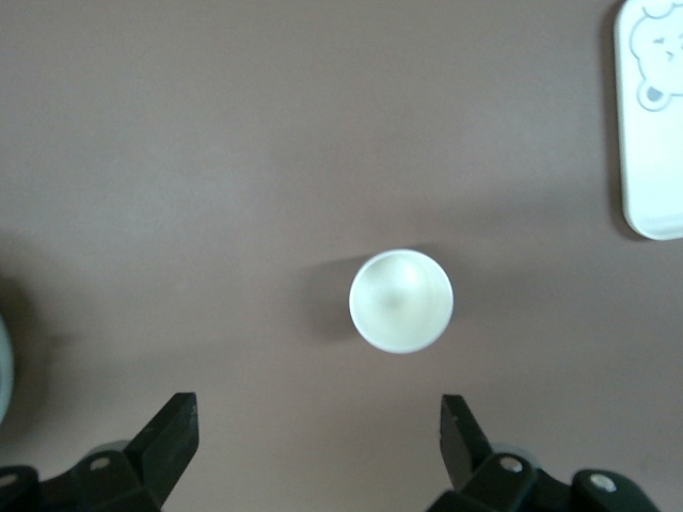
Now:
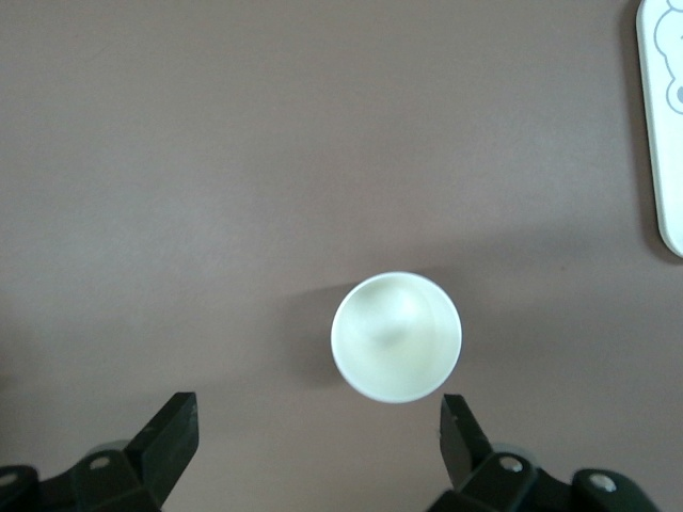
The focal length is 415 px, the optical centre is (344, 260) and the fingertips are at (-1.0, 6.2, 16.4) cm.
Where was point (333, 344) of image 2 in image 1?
[351, 307]
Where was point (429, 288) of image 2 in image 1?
[427, 261]
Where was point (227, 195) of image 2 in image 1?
[257, 181]
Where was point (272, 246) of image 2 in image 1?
[295, 225]
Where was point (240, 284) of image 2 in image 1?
[269, 256]
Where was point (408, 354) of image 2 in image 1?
[410, 314]
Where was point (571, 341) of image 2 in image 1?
[546, 305]
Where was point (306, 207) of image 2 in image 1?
[324, 191]
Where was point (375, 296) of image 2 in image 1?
[383, 267]
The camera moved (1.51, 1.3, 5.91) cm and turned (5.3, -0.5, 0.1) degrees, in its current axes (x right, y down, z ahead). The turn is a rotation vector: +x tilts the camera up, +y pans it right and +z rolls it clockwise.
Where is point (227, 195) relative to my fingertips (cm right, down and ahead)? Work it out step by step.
Match in image 1: (257, 181)
Lens distortion: small
Without the rotation = (257, 181) rotated by (-5.3, 0.5, -0.1) degrees = (262, 220)
Disparity in x = 262 − 227 = 35 px
Pixels from centre = 262 − 344 = -82 px
Depth = (focal length × move right − pixels from centre × move ahead) ÷ disparity = (415 × 1.51 − (-82) × 5.91) ÷ 35 = (626.65 − (-484.62)) ÷ 35 = 1111.27 ÷ 35 = 31.8 cm
Right of the camera = (x − centre x) × depth ÷ focal length = (227 − 344) × 31.8 ÷ 415 = -9.0 cm
Down from the camera = (y − centre y) × depth ÷ focal length = (195 − 260) × 31.8 ÷ 415 = -5.0 cm
From the fingertips = (right, down, depth) − fingertips = (-9.0, -5.0, 31.8) − (-1.0, 6.2, 16.4) = (-8.0, -11.2, 15.4) cm
Between the fingers? no
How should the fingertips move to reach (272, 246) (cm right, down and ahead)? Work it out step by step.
Match in image 1: (295, 225)
Lens distortion: small
Without the rotation = (295, 225) rotated by (-5.3, 0.5, -0.1) degrees = (299, 264)
Disparity in x = 299 − 272 = 27 px
Pixels from centre = 299 − 344 = -45 px
Depth = (focal length × move right − pixels from centre × move ahead) ÷ disparity = (415 × 1.51 − (-45) × 5.91) ÷ 27 = (626.65 − (-265.95)) ÷ 27 = 892.6 ÷ 27 = 33.1 cm
Right of the camera = (x − centre x) × depth ÷ focal length = (272 − 344) × 33.1 ÷ 415 = -5.7 cm
Down from the camera = (y − centre y) × depth ÷ focal length = (246 − 260) × 33.1 ÷ 415 = -1.1 cm
From the fingertips = (right, down, depth) − fingertips = (-5.7, -1.1, 33.1) − (-1.0, 6.2, 16.4) = (-4.7, -7.3, 16.7) cm
Between the fingers? no
